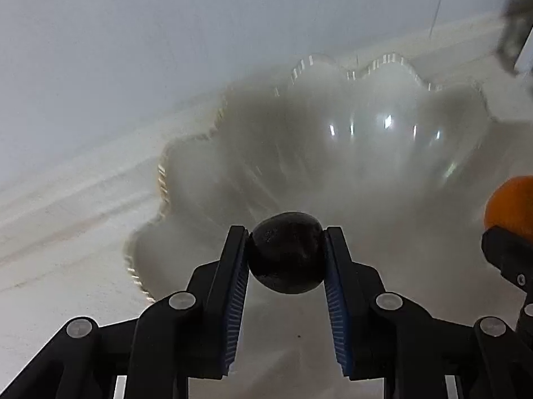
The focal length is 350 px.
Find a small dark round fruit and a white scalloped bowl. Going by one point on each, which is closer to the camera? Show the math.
Small dark round fruit: at (283, 249), depth ≈ 10.8 cm
White scalloped bowl: at (390, 158), depth ≈ 26.2 cm
Comparison: 10.8 < 26.2
Closer to the camera: small dark round fruit
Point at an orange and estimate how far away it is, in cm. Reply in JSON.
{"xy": [525, 204], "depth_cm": 13.7}
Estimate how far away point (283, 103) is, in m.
0.245
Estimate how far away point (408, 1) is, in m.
0.267
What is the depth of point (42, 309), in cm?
20.1
